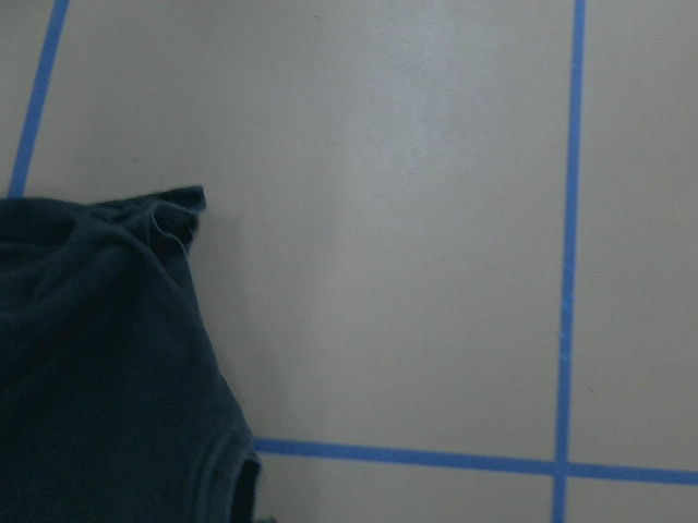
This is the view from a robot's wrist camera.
How far into the scene is the surface at (340,227), counting from the camera? Looks like 36.4 centimeters.
Depth of the surface at (462,396) from the viewer? Somewhere near 35.3 centimeters.
How much distance separates the camera from the surface at (517,107)? It's roughly 39.9 centimeters from the lens.
Quick check: how far is the surface at (517,107) from the surface at (462,396)? roughly 22.7 centimeters
